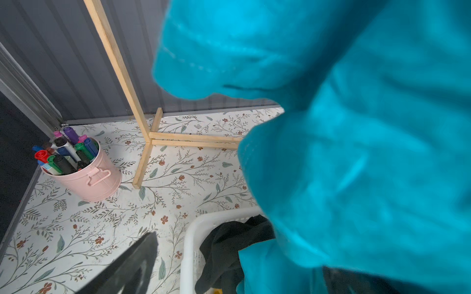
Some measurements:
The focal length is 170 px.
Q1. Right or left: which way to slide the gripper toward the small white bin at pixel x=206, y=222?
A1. left

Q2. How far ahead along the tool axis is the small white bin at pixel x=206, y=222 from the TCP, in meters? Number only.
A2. 0.143

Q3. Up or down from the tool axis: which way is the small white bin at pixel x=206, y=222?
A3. down

